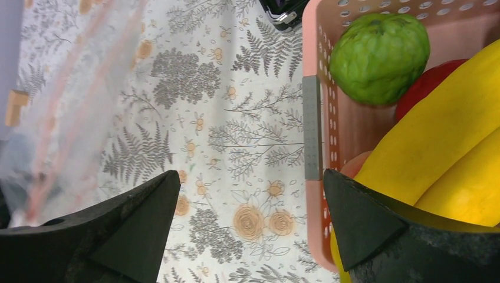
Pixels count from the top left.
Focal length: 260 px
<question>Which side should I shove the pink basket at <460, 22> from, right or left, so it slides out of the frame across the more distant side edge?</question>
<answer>right</answer>
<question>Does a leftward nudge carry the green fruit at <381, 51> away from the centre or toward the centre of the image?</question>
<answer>toward the centre</answer>
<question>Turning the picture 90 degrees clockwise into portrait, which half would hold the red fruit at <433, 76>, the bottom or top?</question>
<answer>bottom</answer>
